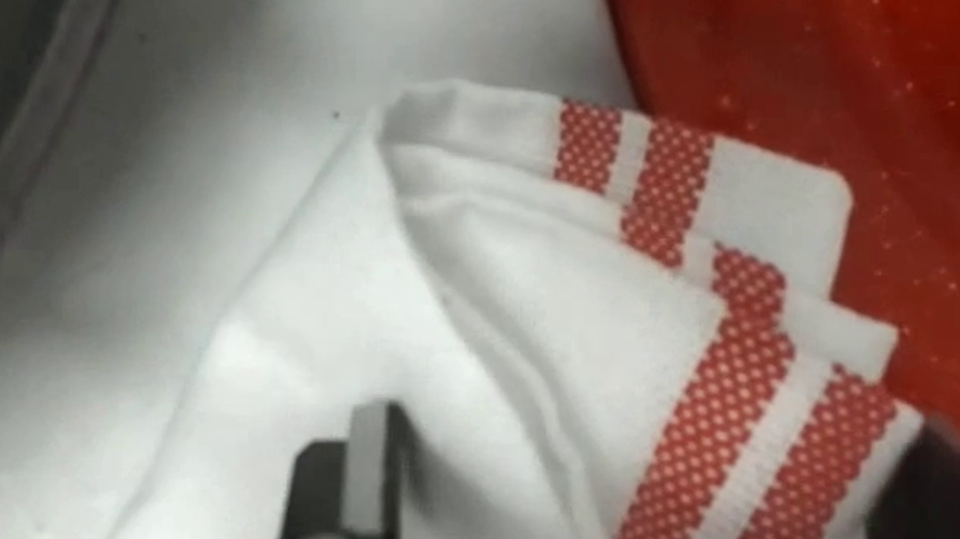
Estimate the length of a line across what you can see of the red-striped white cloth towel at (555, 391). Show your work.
True span: about 8.8 cm
Endpoints: (240, 292), (873, 491)
Span in the image = sqrt((873 - 240)^2 + (491 - 292)^2) = 664 px
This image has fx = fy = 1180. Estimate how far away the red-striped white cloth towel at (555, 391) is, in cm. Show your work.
Depth = focal length * true span / span in the image = 1180 * 8.8 / 664 = 15.6 cm
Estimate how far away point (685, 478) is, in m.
0.154
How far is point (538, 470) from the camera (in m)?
0.147
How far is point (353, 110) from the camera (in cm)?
19.7
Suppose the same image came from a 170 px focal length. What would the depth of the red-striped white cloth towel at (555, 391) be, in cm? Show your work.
Depth = focal length * true span / span in the image = 170 * 8.8 / 664 = 2.3 cm
